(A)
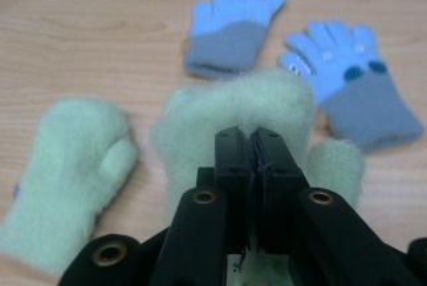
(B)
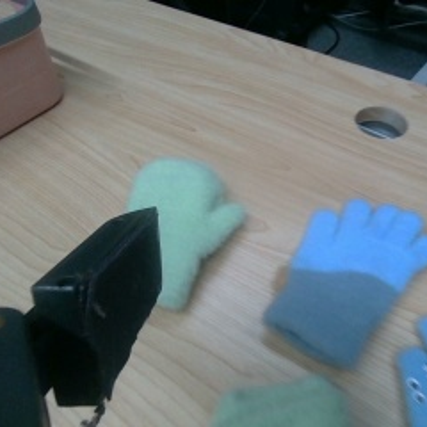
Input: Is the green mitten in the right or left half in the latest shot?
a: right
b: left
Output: a
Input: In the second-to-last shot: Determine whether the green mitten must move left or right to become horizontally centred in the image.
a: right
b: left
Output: a
